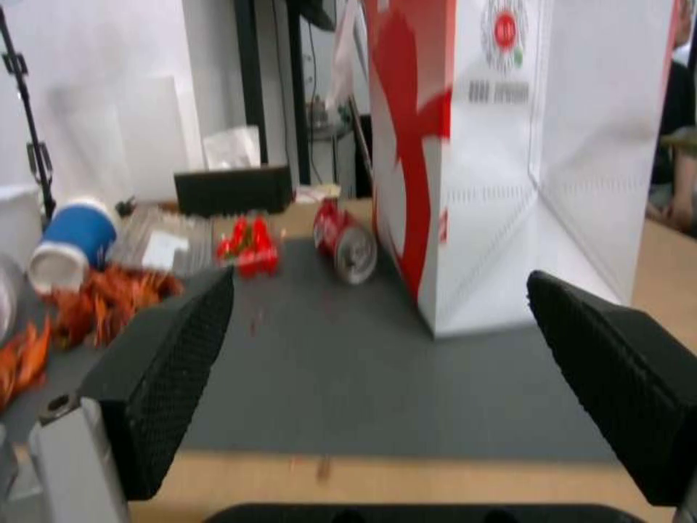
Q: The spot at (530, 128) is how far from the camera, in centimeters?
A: 29.4 centimeters
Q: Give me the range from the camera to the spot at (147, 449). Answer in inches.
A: 2.9 inches
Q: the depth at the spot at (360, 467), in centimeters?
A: 21.3 centimeters
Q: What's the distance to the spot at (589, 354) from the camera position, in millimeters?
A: 91 millimeters
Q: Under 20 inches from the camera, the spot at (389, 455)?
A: yes
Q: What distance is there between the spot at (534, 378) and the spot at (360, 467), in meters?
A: 0.147 meters
